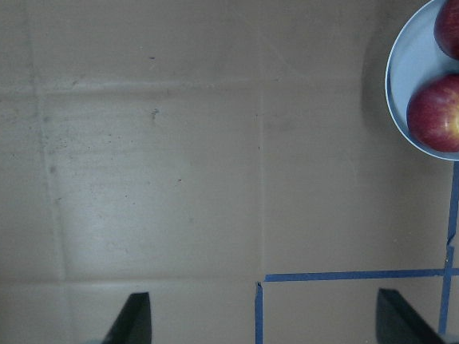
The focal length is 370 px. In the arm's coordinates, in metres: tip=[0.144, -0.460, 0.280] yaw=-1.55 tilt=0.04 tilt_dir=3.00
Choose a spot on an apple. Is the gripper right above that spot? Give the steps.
Apple: pixel (448, 109)
Where the gripper would land: (246, 184)
Gap right in the image ≈ 0.194 m
Gap up in the image ≈ 0.083 m
Image right, in the arm's axes = (cos(yaw), sin(yaw)) = (cos(-1.55), sin(-1.55)) = (0.021, -1.000)
Image up, in the arm's axes = (-sin(yaw), cos(yaw)) = (1.000, 0.021)
Move = gap right · image right + gap up · image up = 0.194 · (0.021, -1.000) + 0.083 · (1.000, 0.021) = (0.087, -0.192) m
New position = tip + move = (0.144, -0.460) + (0.087, -0.192) = (0.231, -0.652) m
Distance to move = √(0.087² + (-0.192)²) = 0.211 m
Lined up (within 0.02 m)? 0.211 ≥ 0.02, so no
